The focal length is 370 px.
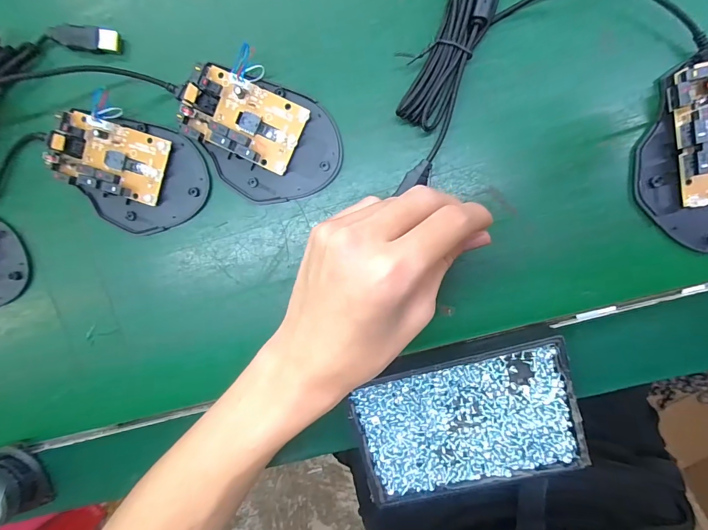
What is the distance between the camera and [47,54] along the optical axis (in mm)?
236

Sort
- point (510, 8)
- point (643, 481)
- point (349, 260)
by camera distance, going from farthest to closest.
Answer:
point (643, 481) → point (510, 8) → point (349, 260)

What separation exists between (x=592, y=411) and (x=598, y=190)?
26.8 cm

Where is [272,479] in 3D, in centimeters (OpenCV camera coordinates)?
(-22.6, 59.8, 101.5)

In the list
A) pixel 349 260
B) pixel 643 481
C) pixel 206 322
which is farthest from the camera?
pixel 643 481

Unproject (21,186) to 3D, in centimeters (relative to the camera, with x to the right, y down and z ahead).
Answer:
(-23.0, -5.4, 25.3)

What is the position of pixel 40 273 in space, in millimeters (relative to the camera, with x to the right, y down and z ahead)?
(-224, 6, 260)

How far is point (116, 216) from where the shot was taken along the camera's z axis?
24.7 cm

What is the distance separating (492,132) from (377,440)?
209 mm

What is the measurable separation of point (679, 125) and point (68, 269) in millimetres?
400

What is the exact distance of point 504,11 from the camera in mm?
215

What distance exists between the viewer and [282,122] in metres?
0.227

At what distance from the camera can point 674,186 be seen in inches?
8.48

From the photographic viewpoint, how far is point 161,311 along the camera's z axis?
262 mm

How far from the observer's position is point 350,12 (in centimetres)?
22.4

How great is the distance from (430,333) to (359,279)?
0.102 metres

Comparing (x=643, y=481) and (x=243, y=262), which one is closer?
(x=243, y=262)

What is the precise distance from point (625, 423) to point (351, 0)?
0.451 meters

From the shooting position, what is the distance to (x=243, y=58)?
0.709 feet

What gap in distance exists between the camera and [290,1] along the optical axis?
227 mm

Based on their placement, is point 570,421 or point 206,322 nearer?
point 570,421

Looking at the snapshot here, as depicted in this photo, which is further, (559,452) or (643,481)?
(643,481)

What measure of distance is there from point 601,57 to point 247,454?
0.997 ft
